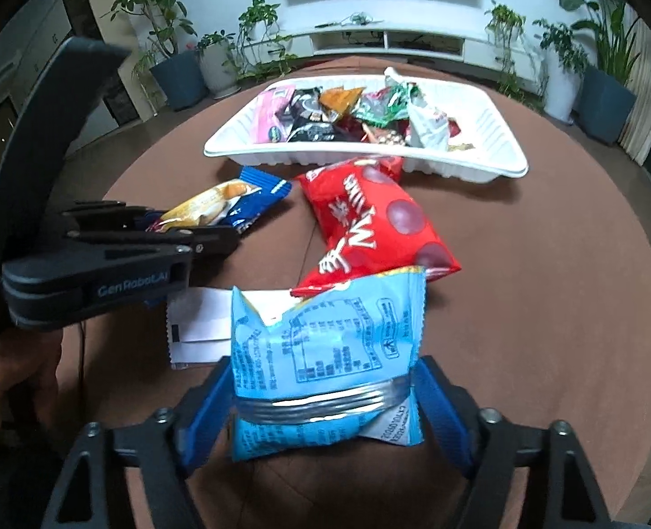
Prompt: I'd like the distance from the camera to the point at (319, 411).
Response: 3.7 inches

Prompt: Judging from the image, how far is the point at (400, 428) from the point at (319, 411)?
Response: 1.5 inches

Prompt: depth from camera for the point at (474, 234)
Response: 6.8 inches

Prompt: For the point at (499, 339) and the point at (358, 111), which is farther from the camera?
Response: the point at (358, 111)

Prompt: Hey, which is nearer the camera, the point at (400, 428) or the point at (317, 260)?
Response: the point at (400, 428)

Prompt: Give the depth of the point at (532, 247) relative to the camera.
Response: 6.3 inches

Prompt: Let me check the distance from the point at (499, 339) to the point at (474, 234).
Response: 3.0 inches

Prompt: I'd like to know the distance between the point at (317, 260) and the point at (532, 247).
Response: 6.2 inches

